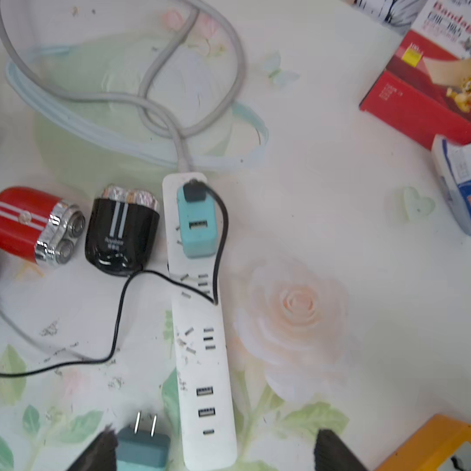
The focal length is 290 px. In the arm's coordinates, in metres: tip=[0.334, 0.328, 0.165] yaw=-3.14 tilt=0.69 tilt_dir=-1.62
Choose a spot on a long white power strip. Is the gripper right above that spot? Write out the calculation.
Long white power strip: at (203, 355)
Where the gripper would land: (209, 387)
Gap right in the picture ≈ -0.005 m
Gap up in the picture ≈ 0.022 m
Picture right, in the arm's axes = (cos(yaw), sin(yaw)) = (cos(-3.14), sin(-3.14)) = (-1.000, -0.002)
Picture up, in the arm's axes = (-sin(yaw), cos(yaw)) = (0.002, -1.000)
Move = gap right · picture right + gap up · picture up = -0.005 · (-1.000, -0.002) + 0.022 · (0.002, -1.000) = (0.005, -0.022) m
New position = tip + move = (0.334, 0.328) + (0.005, -0.022) = (0.339, 0.306) m
Distance to move = √(0.005² + (-0.022)²) = 0.023 m
Lined up (within 0.02 m)? 0.023 ≥ 0.02, so no
